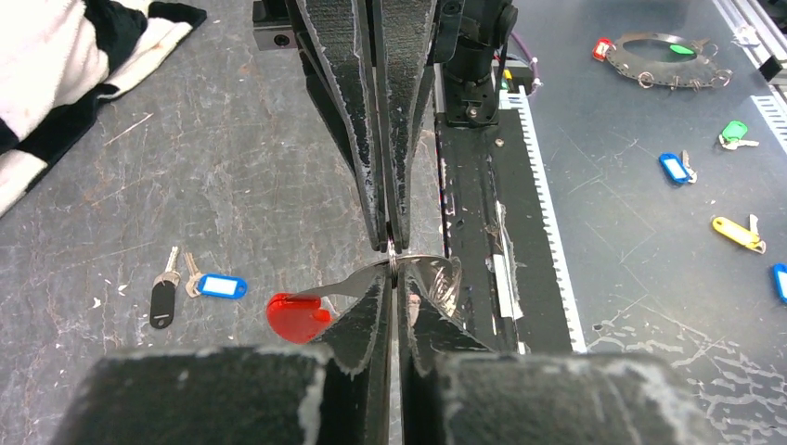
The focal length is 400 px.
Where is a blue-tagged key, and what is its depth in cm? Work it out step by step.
Pixel: (222, 286)
Edges: (198, 282), (246, 290)
Span in pixels = sqrt((246 - 198)^2 + (290 - 282)^2) = 49 px
Physical span: about 4.8 cm
Depth = focal length * physical span / span in pixels = 400 * 4.8 / 49 = 39.2 cm
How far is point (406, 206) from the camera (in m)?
0.125
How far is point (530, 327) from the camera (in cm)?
39.7
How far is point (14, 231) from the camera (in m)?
0.425
